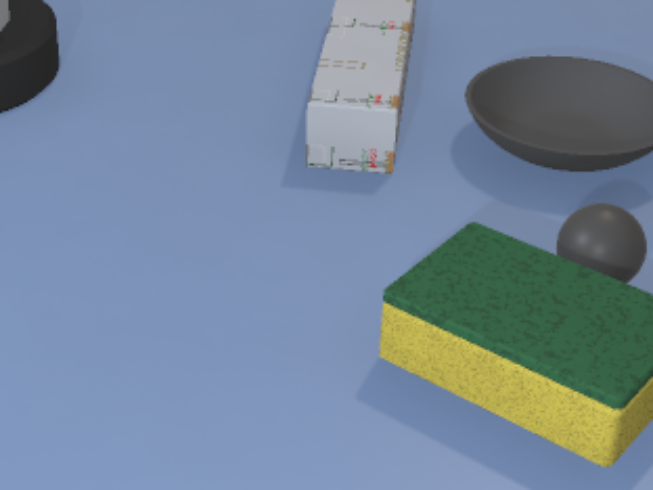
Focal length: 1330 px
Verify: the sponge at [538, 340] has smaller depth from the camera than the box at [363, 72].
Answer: yes
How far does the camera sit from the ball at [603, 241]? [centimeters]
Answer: 59.3 cm.
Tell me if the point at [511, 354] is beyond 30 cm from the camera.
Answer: yes
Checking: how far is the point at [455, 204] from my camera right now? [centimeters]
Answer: Roughly 67.7 cm.
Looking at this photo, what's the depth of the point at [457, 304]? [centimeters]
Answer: I'd say 54.5 cm.
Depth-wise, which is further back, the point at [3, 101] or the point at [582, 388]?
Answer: The point at [3, 101] lies farther out.
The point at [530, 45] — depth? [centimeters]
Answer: The depth is 83.6 cm.
